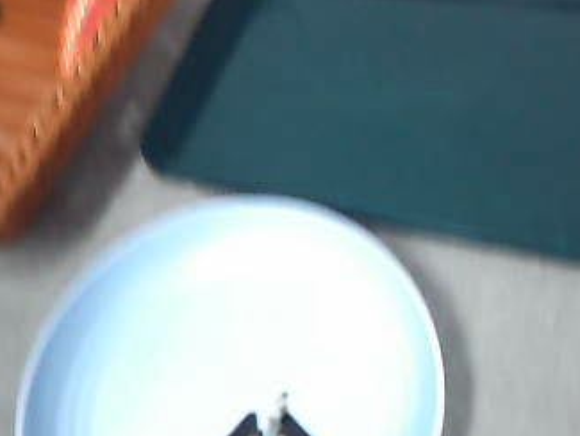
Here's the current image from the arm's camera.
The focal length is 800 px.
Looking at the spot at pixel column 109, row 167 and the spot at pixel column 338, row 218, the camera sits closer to the spot at pixel column 338, row 218.
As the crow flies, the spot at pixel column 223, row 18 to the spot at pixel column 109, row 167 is 11.5 cm.
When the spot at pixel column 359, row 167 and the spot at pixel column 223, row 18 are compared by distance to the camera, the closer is the spot at pixel column 359, row 167.
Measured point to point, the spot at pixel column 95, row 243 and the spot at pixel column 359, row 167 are 15.1 cm apart.
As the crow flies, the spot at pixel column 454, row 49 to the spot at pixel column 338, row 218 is 12.2 cm.
